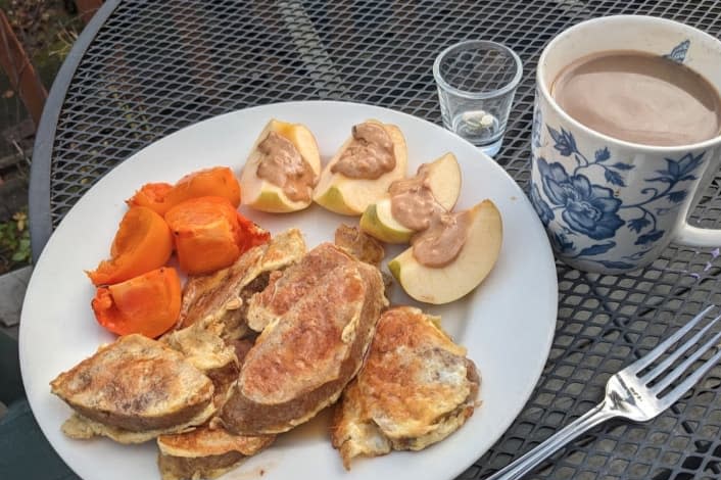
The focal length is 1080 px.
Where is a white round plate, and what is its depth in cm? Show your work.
Position in the image: (301, 452)
Edge pixels: (23, 375), (555, 309)
Apparent span = sqrt((555 - 23)**2 + (375 - 309)**2) = 536 px
Actual span ~ 24.5 cm
Depth = focal length * actual span / apparent span = 1080 * 24.5 / 536 = 49.4 cm
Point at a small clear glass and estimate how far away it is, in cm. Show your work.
Position in the image: (477, 90)
Edge pixels: (475, 40), (485, 153)
Apparent span = sqrt((485 - 475)**2 + (153 - 40)**2) = 113 px
Actual span ~ 6.4 cm
Depth = focal length * actual span / apparent span = 1080 * 6.4 / 113 = 61.2 cm
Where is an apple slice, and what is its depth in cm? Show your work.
Position in the image: (462, 264)
Edge pixels: (409, 294), (501, 226)
Apparent span = sqrt((501 - 409)**2 + (294 - 226)**2) = 114 px
Actual span ~ 5.5 cm
Depth = focal length * actual span / apparent span = 1080 * 5.5 / 114 = 52.1 cm
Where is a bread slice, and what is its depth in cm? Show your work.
Position in the image: (306, 344)
Edge pixels: (245, 434), (362, 262)
Apparent span = sqrt((362 - 245)**2 + (434 - 262)**2) = 208 px
Actual span ~ 9.3 cm
Depth = focal length * actual span / apparent span = 1080 * 9.3 / 208 = 48.3 cm
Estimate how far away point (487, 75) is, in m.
0.619
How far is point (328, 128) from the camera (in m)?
0.583
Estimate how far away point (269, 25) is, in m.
0.671
